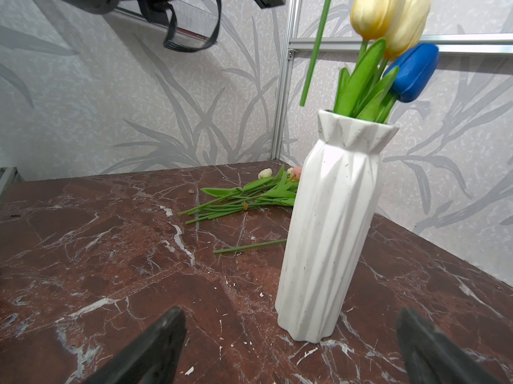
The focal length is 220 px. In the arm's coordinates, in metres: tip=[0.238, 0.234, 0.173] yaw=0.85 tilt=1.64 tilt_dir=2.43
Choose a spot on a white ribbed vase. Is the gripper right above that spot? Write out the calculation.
White ribbed vase: at (332, 216)
Spot straight below the gripper: below the image
Error right in the image ≈ 0.042 m
Error up in the image ≈ 0.104 m
Image right, in the arm's axes = (cos(yaw), sin(yaw)) = (cos(0.85), sin(0.85)) = (0.660, 0.751)
Image up, in the arm's axes = (-sin(yaw), cos(yaw)) = (-0.751, 0.660)
Move = error right * image right + error up * image up = 0.042 * (0.660, 0.751) + 0.104 * (-0.751, 0.660) = (-0.050, 0.100) m
Goal = tip + move = (0.238, 0.234) + (-0.050, 0.100) = (0.188, 0.334) m
Distance to move = sqrt((-0.050)^2 + 0.100^2) = 0.112 m
Lined up (within 0.02 m)? 0.112 >= 0.02, so no
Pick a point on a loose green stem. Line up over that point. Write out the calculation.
Loose green stem: at (251, 245)
Spot straight below the gripper: below the image
Error right in the image ≈ -0.036 m
Error up in the image ≈ 0.260 m
Image right, in the arm's axes = (cos(yaw), sin(yaw)) = (cos(0.85), sin(0.85)) = (0.660, 0.751)
Image up, in the arm's axes = (-sin(yaw), cos(yaw)) = (-0.751, 0.660)
Move = error right * image right + error up * image up = -0.036 * (0.660, 0.751) + 0.260 * (-0.751, 0.660) = (-0.219, 0.145) m
Goal = tip + move = (0.238, 0.234) + (-0.219, 0.145) = (0.019, 0.379) m
Distance to move = sqrt((-0.219)^2 + 0.145^2) = 0.263 m
Lined up before moving (within 0.02 m)? 0.263 >= 0.02, so no
